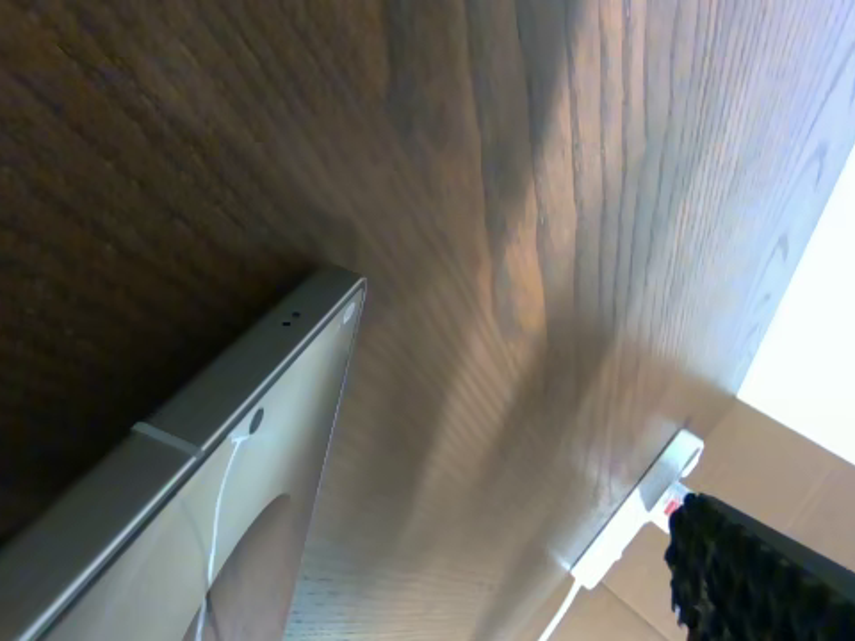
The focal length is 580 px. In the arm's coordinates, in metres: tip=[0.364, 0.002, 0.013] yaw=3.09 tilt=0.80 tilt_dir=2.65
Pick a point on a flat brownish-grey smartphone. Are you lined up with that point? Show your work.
Flat brownish-grey smartphone: at (239, 490)
Spot straight below the gripper: (273, 405)
Offset right in the picture ≈ -0.017 m
Offset up in the picture ≈ 0.014 m, after correcting for the viewing angle (in raw pixels, the point is below the landing spot)
Picture right, in the arm's axes = (cos(yaw), sin(yaw)) = (cos(3.09), sin(3.09)) = (-0.999, 0.052)
Picture up, in the arm's axes = (-sin(yaw), cos(yaw)) = (-0.052, -0.999)
Move = offset right * picture right + offset up * picture up = -0.017 * (-0.999, 0.052) + 0.014 * (-0.052, -0.999) = (0.016, -0.015) m
Target = tip + move = (0.364, 0.002) + (0.016, -0.015) = (0.380, -0.013) m
Distance to move = sqrt(0.016^2 + (-0.015)^2) = 0.022 m
Lined up (within 0.02 m)? 0.022 >= 0.02, so no
